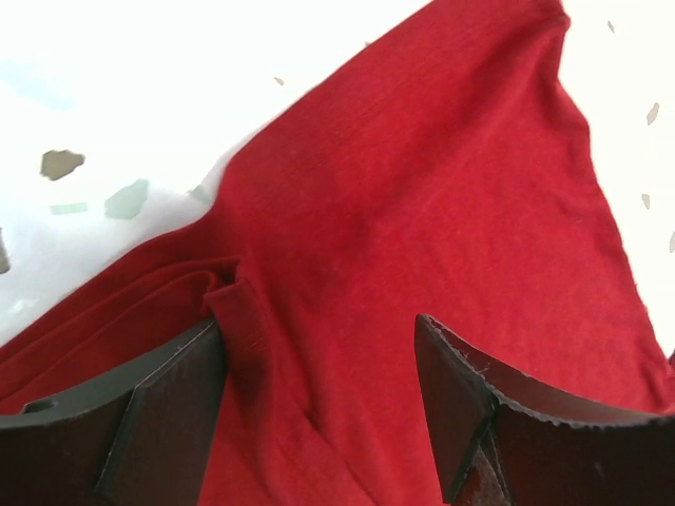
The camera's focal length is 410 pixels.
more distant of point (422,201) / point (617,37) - point (617,37)
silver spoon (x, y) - not in frame
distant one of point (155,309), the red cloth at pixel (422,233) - the red cloth at pixel (422,233)
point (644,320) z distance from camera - 323 mm
